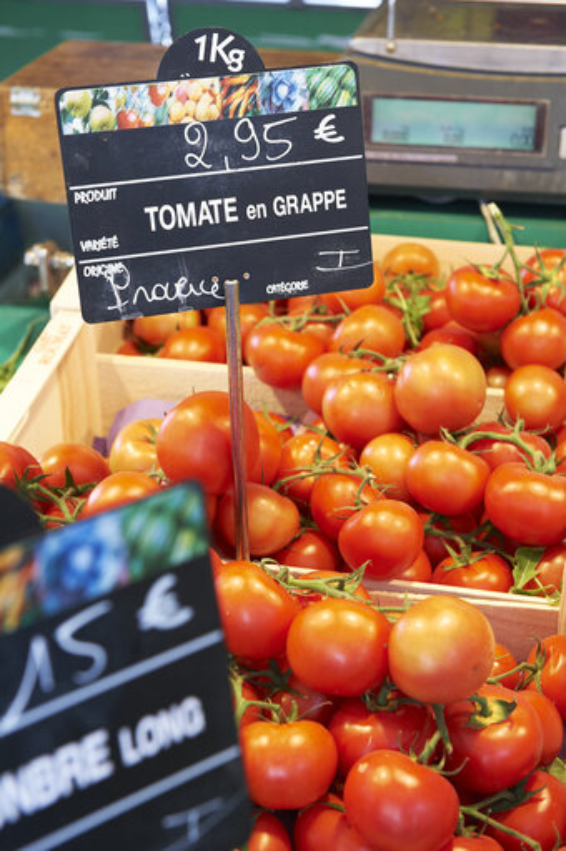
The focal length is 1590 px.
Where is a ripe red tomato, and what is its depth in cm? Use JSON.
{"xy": [441, 650], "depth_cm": 90.3}
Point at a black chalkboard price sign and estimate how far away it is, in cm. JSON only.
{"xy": [217, 189], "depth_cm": 102.3}
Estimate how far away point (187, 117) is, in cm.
101.7
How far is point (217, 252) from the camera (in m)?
1.031
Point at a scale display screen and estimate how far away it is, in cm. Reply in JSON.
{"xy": [455, 124], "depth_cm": 164.6}
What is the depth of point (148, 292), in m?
1.025
